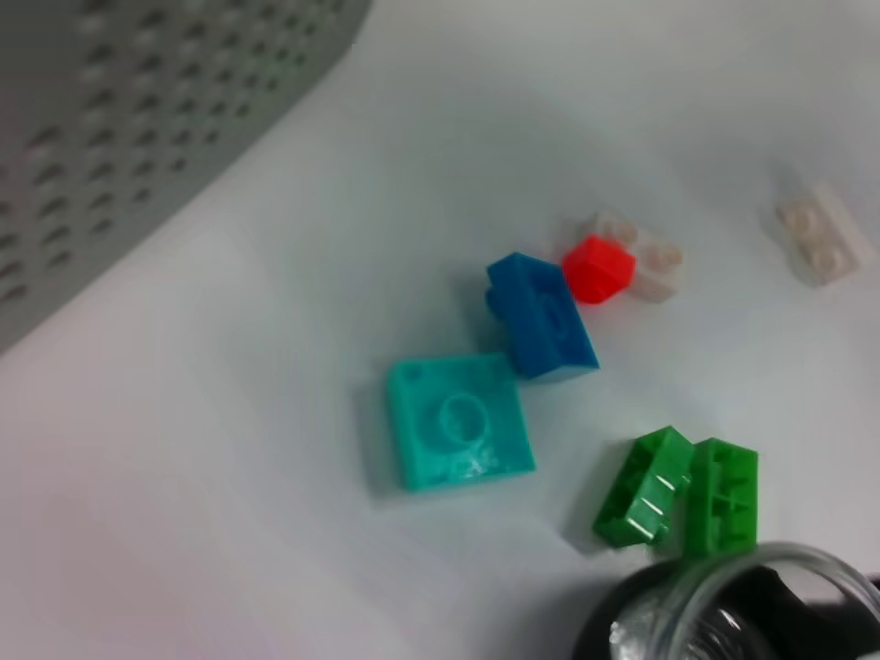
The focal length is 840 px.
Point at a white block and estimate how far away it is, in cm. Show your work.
Pixel: (835, 248)
Edges: (803, 197), (852, 272)
Size in pixels = √((852 − 803)² + (272 − 197)²) = 90 px
Real size ≈ 3.0 cm
Distance = focal length × real size ÷ size in pixels = 840 × 3.0 ÷ 90 = 28.0 cm
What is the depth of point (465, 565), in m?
0.21
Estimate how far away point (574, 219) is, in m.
0.26
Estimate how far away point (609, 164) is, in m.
0.27
